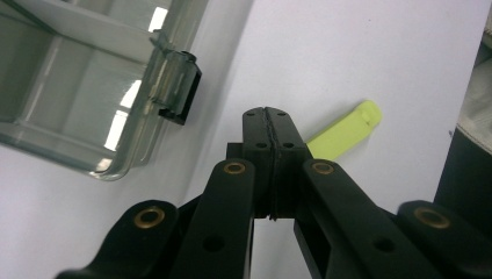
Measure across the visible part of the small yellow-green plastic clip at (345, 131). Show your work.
Real span ~ 1.4 cm
Edges: (337, 119), (354, 144)
Apparent span = sqrt((354 - 337)**2 + (144 - 119)**2) = 30 px
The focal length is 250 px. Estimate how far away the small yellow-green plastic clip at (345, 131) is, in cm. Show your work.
Distance from the camera = focal length * real span / apparent span = 250 * 1.4 / 30 = 11.7 cm
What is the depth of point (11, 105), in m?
0.111
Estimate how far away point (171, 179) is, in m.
0.122
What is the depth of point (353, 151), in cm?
12.8
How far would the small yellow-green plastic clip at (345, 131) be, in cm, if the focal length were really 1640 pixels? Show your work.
Distance from the camera = focal length * real span / apparent span = 1640 * 1.4 / 30 = 76.5 cm
